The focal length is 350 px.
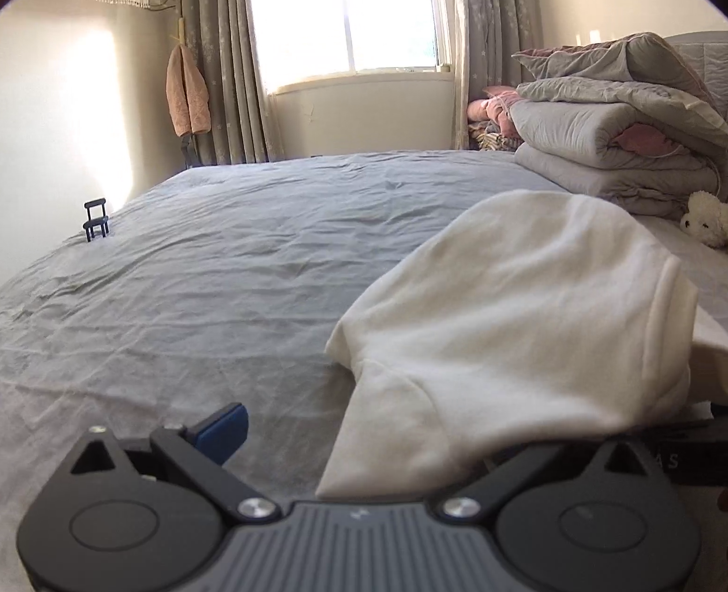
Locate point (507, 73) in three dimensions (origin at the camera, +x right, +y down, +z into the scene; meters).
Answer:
(0.997, -1.567, 1.935)

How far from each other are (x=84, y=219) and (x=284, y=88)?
5.326 feet

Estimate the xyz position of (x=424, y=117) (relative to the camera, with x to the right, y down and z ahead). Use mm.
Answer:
(423, -1264, 2224)

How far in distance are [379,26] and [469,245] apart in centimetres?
268.9

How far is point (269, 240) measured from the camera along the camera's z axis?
0.518 metres

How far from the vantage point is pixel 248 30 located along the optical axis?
1840mm

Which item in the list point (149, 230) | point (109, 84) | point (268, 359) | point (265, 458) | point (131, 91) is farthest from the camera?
point (131, 91)

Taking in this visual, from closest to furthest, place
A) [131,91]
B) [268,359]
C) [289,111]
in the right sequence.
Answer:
1. [268,359]
2. [131,91]
3. [289,111]

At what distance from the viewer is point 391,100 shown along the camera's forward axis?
2.202 metres

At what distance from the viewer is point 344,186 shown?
0.833 metres

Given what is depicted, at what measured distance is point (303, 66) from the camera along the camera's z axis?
2.178 meters

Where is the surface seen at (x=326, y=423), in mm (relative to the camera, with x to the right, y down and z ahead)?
(-24, 80, 209)

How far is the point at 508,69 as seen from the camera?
6.296 feet

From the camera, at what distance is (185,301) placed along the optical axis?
37.1cm

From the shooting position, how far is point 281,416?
215mm

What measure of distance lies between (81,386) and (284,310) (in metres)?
0.220

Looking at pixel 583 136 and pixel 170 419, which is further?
pixel 583 136

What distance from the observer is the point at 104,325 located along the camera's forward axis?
0.342 m

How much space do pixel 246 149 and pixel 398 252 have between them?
228.8cm

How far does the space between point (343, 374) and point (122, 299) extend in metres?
0.349

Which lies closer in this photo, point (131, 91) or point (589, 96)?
point (589, 96)

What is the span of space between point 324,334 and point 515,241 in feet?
0.575

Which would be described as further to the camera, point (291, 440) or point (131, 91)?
point (131, 91)
